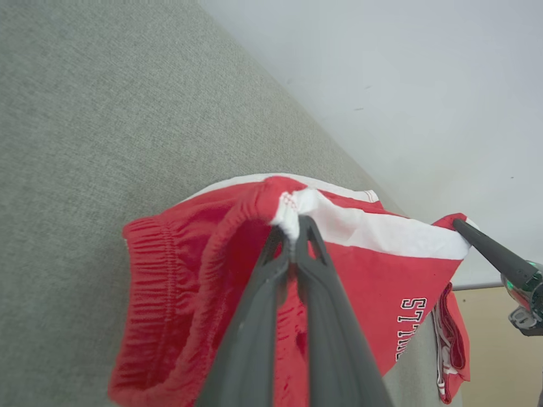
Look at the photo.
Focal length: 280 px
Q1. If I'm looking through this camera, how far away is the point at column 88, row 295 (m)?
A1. approx. 0.118 meters

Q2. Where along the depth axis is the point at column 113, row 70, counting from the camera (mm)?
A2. approx. 151 millimeters

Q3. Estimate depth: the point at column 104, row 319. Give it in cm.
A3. approx. 12.0 centimeters

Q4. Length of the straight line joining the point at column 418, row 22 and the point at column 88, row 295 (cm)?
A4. approx. 44.0 centimeters

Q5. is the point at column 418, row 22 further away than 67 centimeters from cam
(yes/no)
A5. no

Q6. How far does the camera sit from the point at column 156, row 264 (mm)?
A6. approx. 119 millimeters

